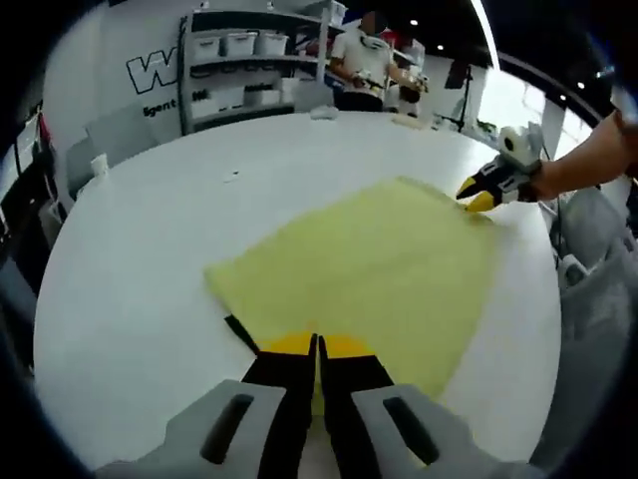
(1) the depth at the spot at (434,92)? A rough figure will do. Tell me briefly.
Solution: The estimated depth of the spot at (434,92) from the camera is 373 cm.
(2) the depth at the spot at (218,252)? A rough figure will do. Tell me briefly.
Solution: The estimated depth of the spot at (218,252) from the camera is 20 cm.
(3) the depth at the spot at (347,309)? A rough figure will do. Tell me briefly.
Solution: The estimated depth of the spot at (347,309) from the camera is 17 cm.
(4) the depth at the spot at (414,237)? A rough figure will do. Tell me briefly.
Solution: The estimated depth of the spot at (414,237) from the camera is 24 cm.
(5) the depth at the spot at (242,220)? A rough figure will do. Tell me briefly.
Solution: The estimated depth of the spot at (242,220) from the camera is 25 cm.
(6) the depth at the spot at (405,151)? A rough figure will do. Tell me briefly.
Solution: The estimated depth of the spot at (405,151) from the camera is 55 cm.
